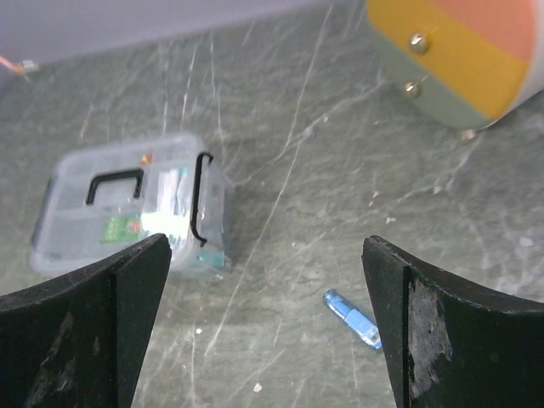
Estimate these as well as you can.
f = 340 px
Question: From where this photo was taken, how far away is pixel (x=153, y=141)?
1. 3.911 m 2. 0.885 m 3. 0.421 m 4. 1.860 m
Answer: 3.

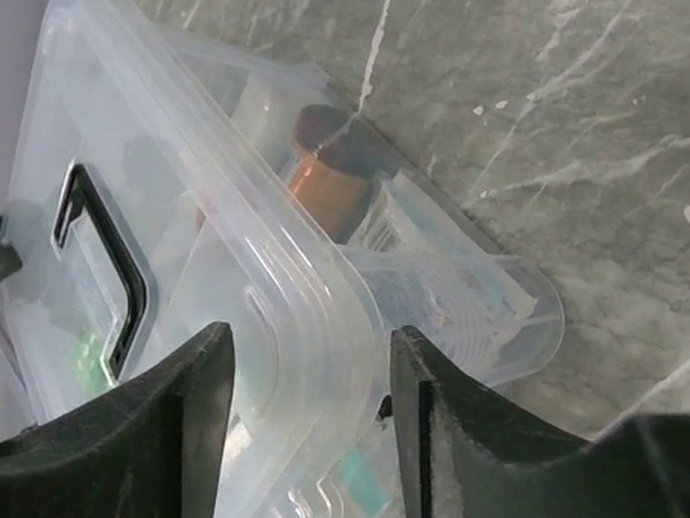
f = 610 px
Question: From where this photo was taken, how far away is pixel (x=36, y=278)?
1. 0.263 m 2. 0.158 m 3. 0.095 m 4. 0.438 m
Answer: 1.

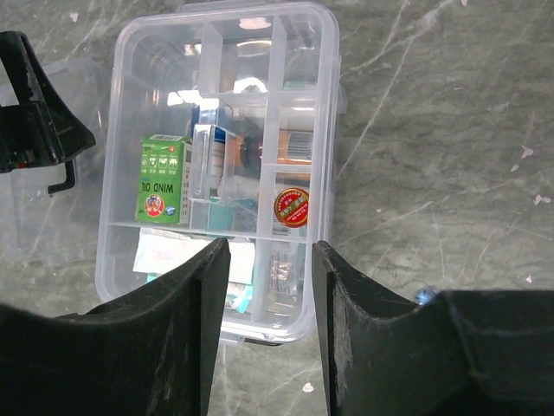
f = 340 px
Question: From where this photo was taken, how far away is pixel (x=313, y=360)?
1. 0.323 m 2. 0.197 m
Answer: 1.

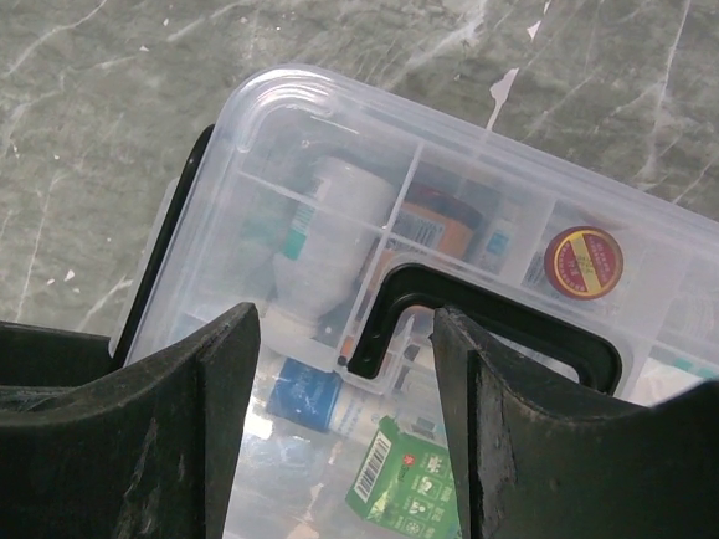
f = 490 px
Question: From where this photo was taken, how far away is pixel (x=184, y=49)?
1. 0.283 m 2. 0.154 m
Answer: 1.

